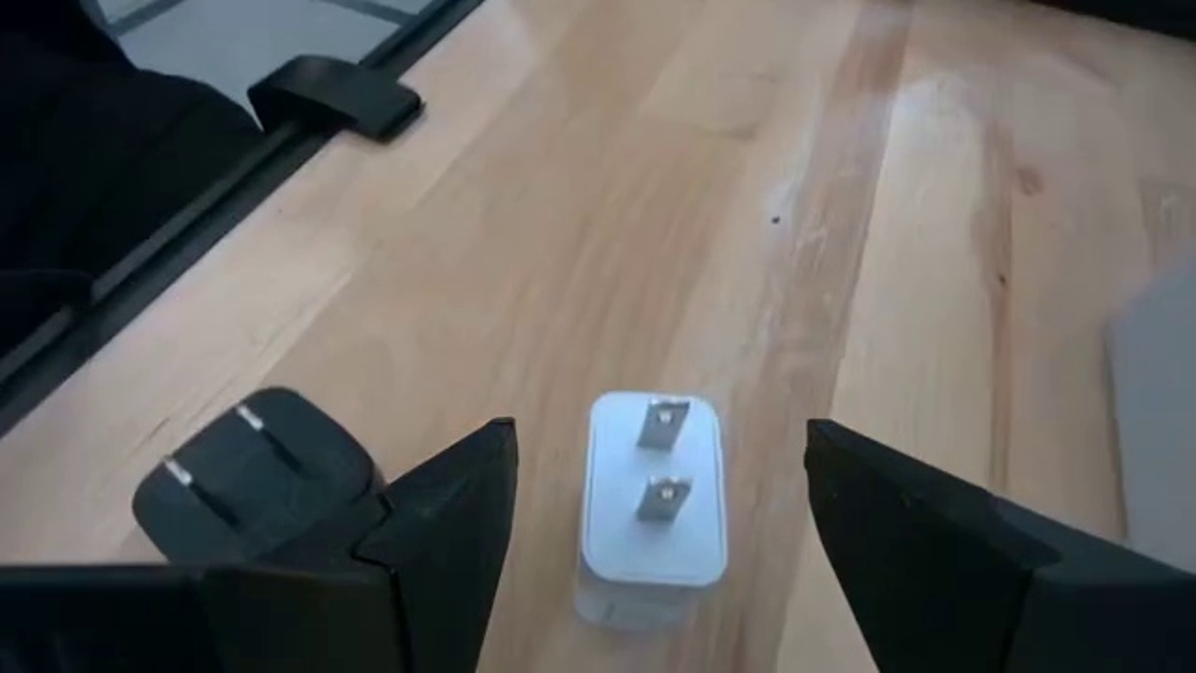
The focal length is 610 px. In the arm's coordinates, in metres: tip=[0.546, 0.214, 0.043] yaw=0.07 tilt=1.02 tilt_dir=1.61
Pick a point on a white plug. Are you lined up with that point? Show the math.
White plug: at (653, 481)
Going straight down, the gripper lands at: (659, 442)
Offset right in the picture: about -0.003 m
Offset up in the picture: about -0.012 m
Picture right, in the arm's axes = (cos(yaw), sin(yaw)) = (cos(0.07), sin(0.07)) = (0.998, 0.070)
Picture up, in the arm's axes = (-sin(yaw), cos(yaw)) = (-0.070, 0.998)
Move = offset right * picture right + offset up * picture up = -0.003 * (0.998, 0.070) + (-0.012) * (-0.070, 0.998) = (-0.002, -0.012) m
Target = tip + move = (0.546, 0.214) + (-0.002, -0.012) = (0.544, 0.202) m
Distance to move = sqrt((-0.002)^2 + (-0.012)^2) = 0.012 m
Lined up (within 0.02 m)? 0.012 < 0.02, so yes
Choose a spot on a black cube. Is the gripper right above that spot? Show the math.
Black cube: at (253, 481)
Going straight down, the gripper lands at: (659, 442)
Offset right in the picture: about -0.069 m
Offset up in the picture: about -0.010 m
Picture right, in the arm's axes = (cos(yaw), sin(yaw)) = (cos(0.07), sin(0.07)) = (0.998, 0.070)
Picture up, in the arm's axes = (-sin(yaw), cos(yaw)) = (-0.070, 0.998)
Move = offset right * picture right + offset up * picture up = -0.069 * (0.998, 0.070) + (-0.010) * (-0.070, 0.998) = (-0.068, -0.015) m
Target = tip + move = (0.546, 0.214) + (-0.068, -0.015) = (0.478, 0.199) m
Distance to move = sqrt((-0.068)^2 + (-0.015)^2) = 0.070 m
Lined up (within 0.02 m)? 0.070 >= 0.02, so no
